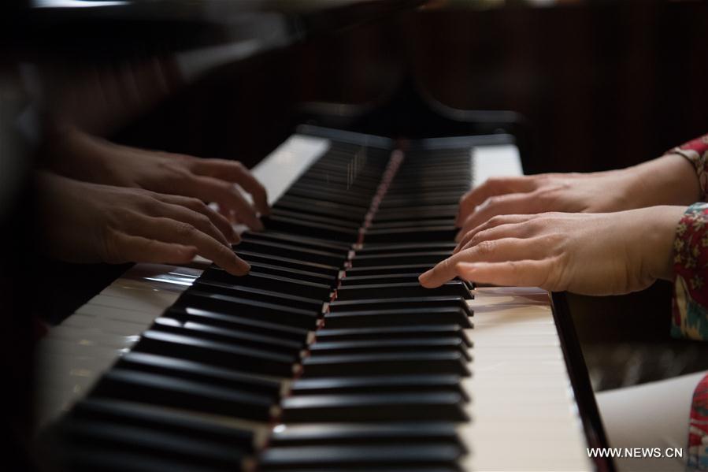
Please estimate the real-world length of the black piano key at (365, 434), taking its longest visible dimension.
A: 2.0 cm
B: 9.3 cm
C: 19.9 cm
D: 4.3 cm
B: 9.3 cm

what depth is the black piano key at (365, 434) at
A: 226.3 cm
B: 139.3 cm
C: 85.8 cm
D: 52.8 cm
D: 52.8 cm

For a two-finger grasp, how wide is the black piano key at (365, 434)?
1.0 cm

